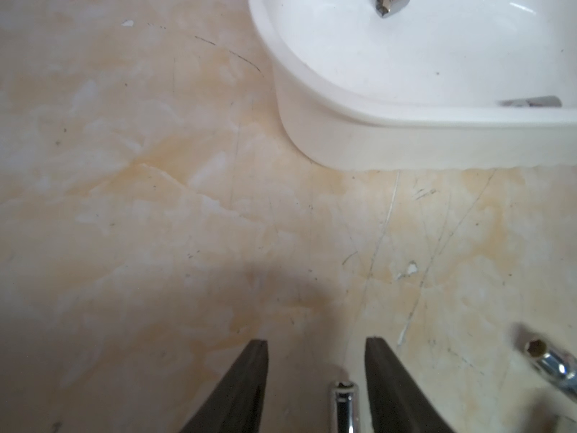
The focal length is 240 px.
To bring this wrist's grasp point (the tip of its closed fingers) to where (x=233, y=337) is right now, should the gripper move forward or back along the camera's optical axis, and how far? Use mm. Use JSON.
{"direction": "forward", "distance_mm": 23}

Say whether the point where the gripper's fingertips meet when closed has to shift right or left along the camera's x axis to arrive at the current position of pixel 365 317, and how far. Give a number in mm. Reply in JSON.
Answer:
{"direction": "right", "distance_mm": 29}

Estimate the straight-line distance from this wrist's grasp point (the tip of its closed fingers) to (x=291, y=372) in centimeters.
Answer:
2.8

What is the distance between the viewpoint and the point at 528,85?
161 millimetres

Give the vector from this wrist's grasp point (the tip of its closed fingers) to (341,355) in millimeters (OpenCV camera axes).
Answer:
(15, 14, 21)

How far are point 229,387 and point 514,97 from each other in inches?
9.23

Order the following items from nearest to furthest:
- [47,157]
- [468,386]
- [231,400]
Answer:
[231,400] < [468,386] < [47,157]

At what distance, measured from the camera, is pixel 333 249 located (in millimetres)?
130

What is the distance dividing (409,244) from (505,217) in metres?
0.07

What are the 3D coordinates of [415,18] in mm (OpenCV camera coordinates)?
(96, -140, 172)

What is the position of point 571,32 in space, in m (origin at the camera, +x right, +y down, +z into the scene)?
(0.216, -0.132, 0.161)

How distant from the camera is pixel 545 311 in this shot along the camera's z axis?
123 mm

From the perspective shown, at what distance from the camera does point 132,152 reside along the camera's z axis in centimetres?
14.2

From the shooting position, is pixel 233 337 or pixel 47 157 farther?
pixel 47 157

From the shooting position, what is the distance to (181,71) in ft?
0.52

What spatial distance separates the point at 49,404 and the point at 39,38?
18.4 centimetres

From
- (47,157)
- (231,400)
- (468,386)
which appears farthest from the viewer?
(47,157)

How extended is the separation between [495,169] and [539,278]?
2.64 inches

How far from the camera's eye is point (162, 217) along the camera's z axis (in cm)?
13.3

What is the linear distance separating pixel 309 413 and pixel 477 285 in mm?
108

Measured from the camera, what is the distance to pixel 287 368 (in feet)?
0.38

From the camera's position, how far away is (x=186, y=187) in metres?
0.14

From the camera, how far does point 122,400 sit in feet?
0.36

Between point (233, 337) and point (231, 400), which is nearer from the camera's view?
point (231, 400)

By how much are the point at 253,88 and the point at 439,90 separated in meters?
0.13

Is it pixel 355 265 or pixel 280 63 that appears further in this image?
pixel 355 265

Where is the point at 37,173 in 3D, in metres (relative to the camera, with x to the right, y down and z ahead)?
(-0.126, -0.021, 0.138)
